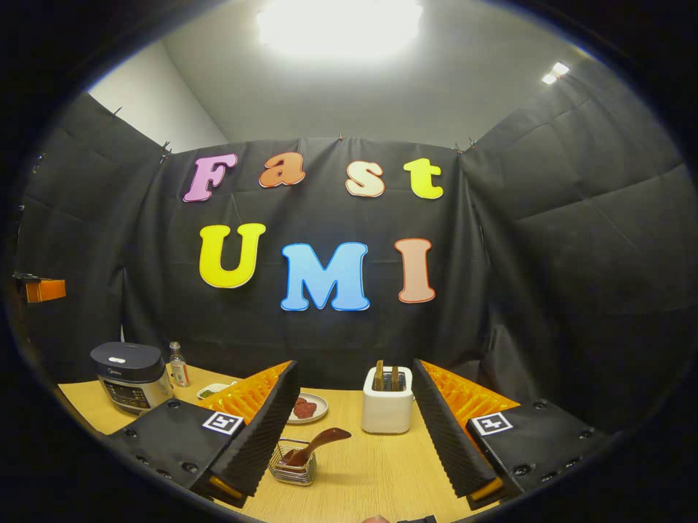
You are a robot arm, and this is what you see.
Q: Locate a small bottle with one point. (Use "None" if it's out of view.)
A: (x=179, y=369)
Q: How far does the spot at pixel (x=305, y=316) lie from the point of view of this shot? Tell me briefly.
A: It's roughly 0.902 m from the lens.
